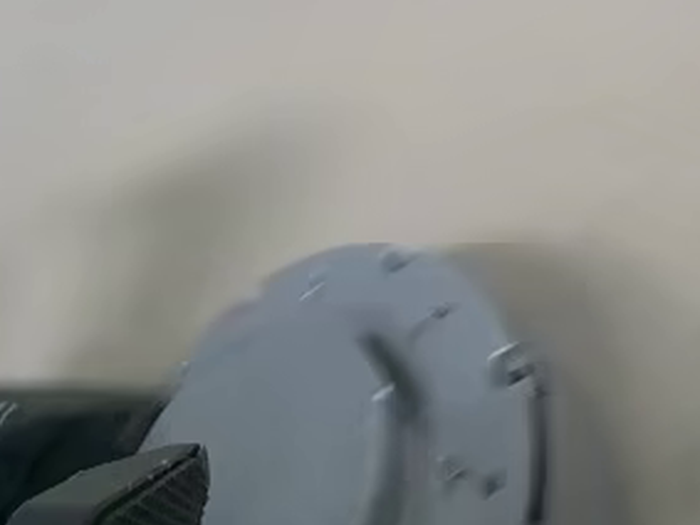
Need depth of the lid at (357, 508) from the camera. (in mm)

Close to 124mm.

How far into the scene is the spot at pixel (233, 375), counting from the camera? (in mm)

Roughly 155mm.

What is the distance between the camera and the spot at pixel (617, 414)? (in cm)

Maybe 15.3cm.

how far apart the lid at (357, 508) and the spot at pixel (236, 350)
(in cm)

Best guess: 4.3cm.

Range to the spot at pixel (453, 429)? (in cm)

Somewhere near 12.8cm.

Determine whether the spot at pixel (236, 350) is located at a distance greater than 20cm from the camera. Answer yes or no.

No

